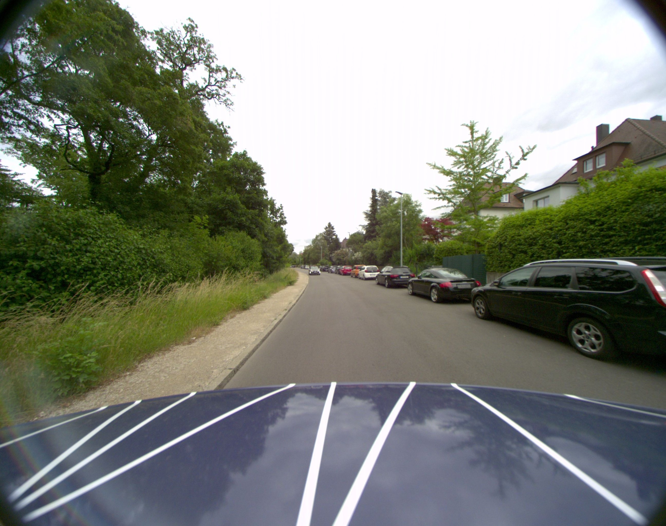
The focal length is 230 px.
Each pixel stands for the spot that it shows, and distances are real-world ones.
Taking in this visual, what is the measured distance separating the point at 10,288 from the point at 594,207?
43.5 feet

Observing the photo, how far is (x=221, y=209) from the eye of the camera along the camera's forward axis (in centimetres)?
1638

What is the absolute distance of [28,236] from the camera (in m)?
4.19

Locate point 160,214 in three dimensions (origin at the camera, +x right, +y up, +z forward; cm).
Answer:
(-874, 257, 1174)

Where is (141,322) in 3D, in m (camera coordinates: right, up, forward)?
(-3.70, -1.09, 4.49)

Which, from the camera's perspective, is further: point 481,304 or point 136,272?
point 481,304

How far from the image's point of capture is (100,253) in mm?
4566

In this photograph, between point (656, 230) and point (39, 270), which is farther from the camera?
point (656, 230)

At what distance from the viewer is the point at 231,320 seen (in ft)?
22.5

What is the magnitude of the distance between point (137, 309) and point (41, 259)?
1533mm

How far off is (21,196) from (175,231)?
4517 mm

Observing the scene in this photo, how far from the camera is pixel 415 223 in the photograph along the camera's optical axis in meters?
26.6

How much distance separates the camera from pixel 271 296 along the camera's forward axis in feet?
40.2

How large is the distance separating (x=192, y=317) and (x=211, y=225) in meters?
13.4

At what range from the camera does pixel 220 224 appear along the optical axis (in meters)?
17.4

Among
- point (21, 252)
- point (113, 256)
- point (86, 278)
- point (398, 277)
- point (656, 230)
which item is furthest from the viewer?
point (398, 277)

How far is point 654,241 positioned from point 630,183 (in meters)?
1.60

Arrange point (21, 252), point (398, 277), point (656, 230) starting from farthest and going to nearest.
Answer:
point (398, 277) > point (656, 230) > point (21, 252)

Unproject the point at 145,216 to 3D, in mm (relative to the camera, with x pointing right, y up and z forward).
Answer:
(-8012, 2062, 9919)

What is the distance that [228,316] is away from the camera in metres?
7.08

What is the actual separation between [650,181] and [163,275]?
12698 mm

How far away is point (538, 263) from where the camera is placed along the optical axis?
326 inches

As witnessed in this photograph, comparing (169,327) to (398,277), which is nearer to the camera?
(169,327)
